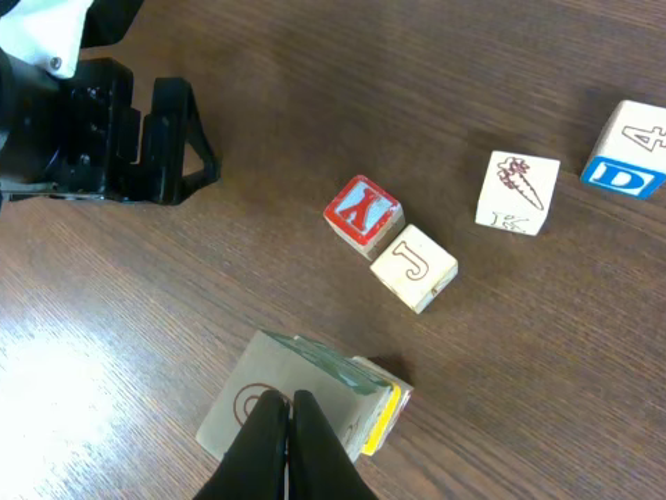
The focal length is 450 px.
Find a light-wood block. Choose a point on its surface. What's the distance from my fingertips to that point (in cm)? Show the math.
Where the fingertips would meet: at (285, 414), depth ≈ 9.5 cm
Light-wood block: at (415, 265), depth ≈ 21.8 cm
Ahead = object depth - fingertip depth = 21.8 - 9.5 = 12.3 cm
Right of the fingertips ≈ 6.3 cm
Down from the fingertips ≈ -2.7 cm
Distance = sqrt(ahead^2 + right^2 + down^2) = sqrt(12.3^2 + 6.3^2 + (-2.7)^2) = 14.1 cm
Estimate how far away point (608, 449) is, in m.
0.200
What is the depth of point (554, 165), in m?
0.210
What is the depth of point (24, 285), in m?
0.338
